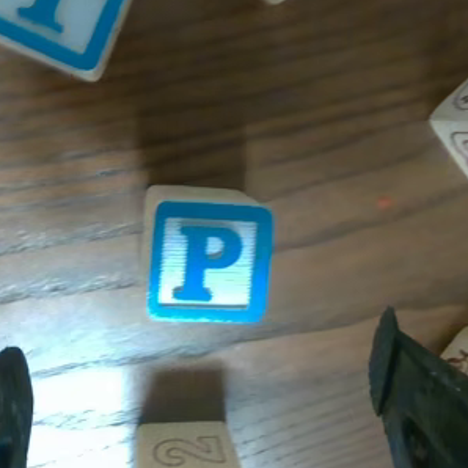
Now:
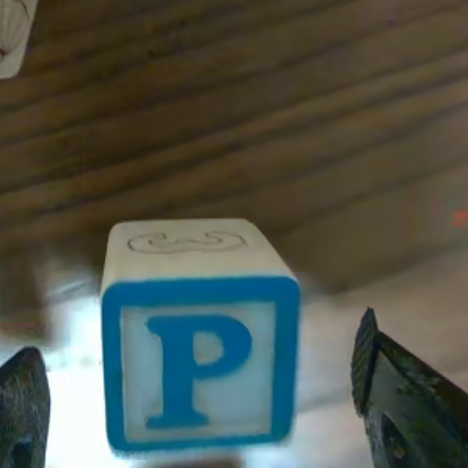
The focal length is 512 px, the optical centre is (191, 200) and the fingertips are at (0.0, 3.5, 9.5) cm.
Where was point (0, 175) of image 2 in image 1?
[76, 146]
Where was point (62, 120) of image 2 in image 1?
[122, 113]
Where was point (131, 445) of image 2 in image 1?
[160, 306]
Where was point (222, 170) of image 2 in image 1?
[225, 155]
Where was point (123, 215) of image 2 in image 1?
[155, 181]
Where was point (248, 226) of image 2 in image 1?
[241, 193]
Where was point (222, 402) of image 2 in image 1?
[220, 284]
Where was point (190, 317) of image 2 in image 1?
[206, 227]
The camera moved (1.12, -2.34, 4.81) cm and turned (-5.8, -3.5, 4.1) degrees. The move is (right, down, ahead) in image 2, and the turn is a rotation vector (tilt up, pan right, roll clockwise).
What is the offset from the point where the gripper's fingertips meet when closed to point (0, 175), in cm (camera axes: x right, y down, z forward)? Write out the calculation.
Match in image 1: (76, 146)
Lens distortion: small
With the camera's turn undone = (76, 146) rotated by (5.8, 3.5, -4.1) degrees = (102, 101)
Parallax in x = 102 − 0 = 102 px
Pixels from centre = 102 − 191 = -89 px
Depth = (focal length × move right − pixels from centre × move ahead) / parallax = (512 × 1.12 − (-89) × 4.81) / 102 = (573.44 − (-428.09)) / 102 = 1001.53 / 102 = 9.8 cm
Right of the camera = (x − centre x) × depth / focal length = (0 − 191) × 9.8 / 512 = -3.7 cm
Down from the camera = (y − centre y) × depth / focal length = (175 − 200) × 9.8 / 512 = -0.5 cm
Offset = (right, down, depth) − fingertips = (-3.7, -0.5, 9.8) − (0.0, 3.5, 9.5) = (-3.7, -4.0, 0.3) cm
Between the fingers? no
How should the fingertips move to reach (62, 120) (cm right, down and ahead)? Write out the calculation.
Match in image 1: (122, 113)
Lens distortion: small
With the camera's turn undone = (122, 113) rotated by (5.8, 3.5, -4.1) degrees = (144, 64)
Parallax in x = 144 − 62 = 82 px
Pixels from centre = 144 − 191 = -47 px
Depth = (focal length × move right − pixels from centre × move ahead) / parallax = (512 × 1.12 − (-47) × 4.81) / 82 = (573.44 − (-226.07)) / 82 = 799.51 / 82 = 9.8 cm
Right of the camera = (x − centre x) × depth / focal length = (62 − 191) × 9.8 / 512 = -2.5 cm
Down from the camera = (y − centre y) × depth / focal length = (120 − 200) × 9.8 / 512 = -1.5 cm
Offset = (right, down, depth) − fingertips = (-2.5, -1.5, 9.8) − (0.0, 3.5, 9.5) = (-2.5, -5.0, 0.3) cm
Between the fingers? no
